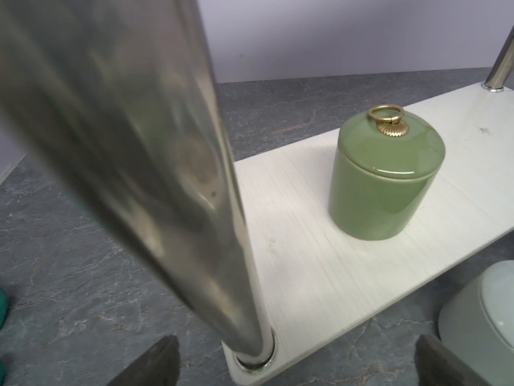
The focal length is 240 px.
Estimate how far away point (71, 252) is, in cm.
28.1
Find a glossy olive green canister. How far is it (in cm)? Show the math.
Location: (392, 150)
Edges: (337, 150), (423, 196)
Apparent span = sqrt((423 - 337)**2 + (196 - 150)**2) = 98 px
Physical span ~ 6.8 cm
Distance = focal length * physical span / apparent span = 240 * 6.8 / 98 = 16.7 cm
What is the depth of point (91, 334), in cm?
22.7
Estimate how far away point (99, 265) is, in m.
0.27
